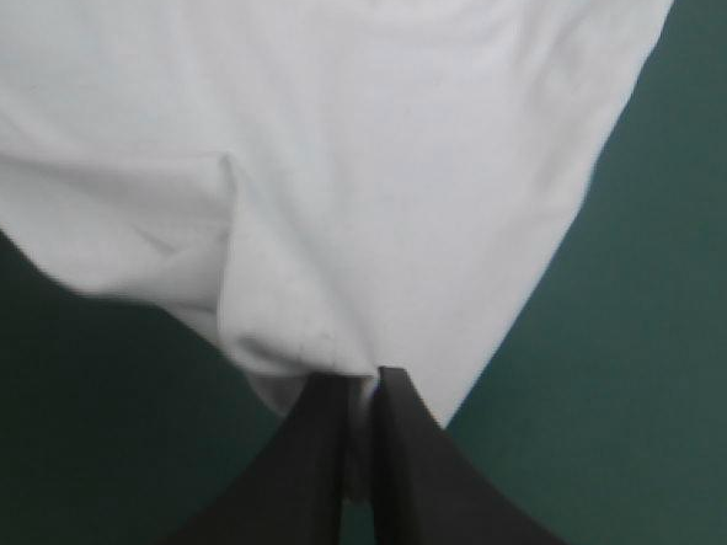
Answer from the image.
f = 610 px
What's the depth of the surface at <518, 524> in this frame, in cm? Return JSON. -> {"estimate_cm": 7.2}
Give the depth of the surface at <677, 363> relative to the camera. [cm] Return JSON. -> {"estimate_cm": 25.7}
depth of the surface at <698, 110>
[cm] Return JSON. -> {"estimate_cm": 26.6}
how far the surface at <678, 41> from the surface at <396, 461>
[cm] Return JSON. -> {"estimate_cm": 26.1}
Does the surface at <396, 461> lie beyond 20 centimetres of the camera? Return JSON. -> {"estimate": false}
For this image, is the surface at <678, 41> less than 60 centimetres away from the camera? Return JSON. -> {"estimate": true}
